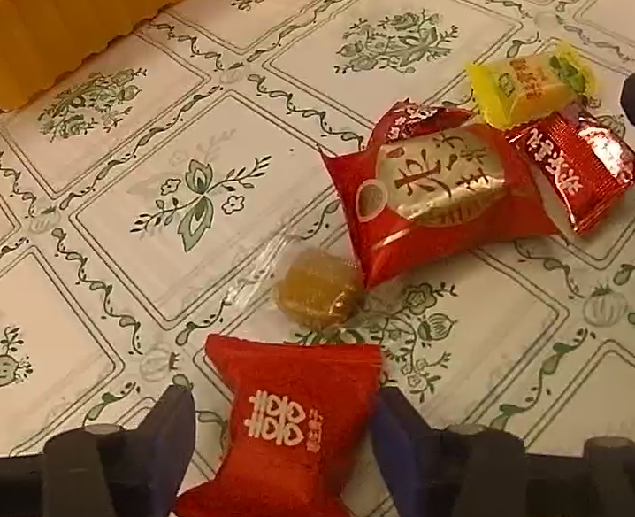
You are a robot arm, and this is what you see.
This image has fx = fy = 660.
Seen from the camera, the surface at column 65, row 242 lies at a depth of 0.236 m.
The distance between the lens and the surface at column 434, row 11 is 0.271 m.
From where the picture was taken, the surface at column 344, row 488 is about 0.151 m away.
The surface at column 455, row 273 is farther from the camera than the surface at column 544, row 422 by 0.032 m.
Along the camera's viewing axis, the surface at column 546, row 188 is 0.198 m out.
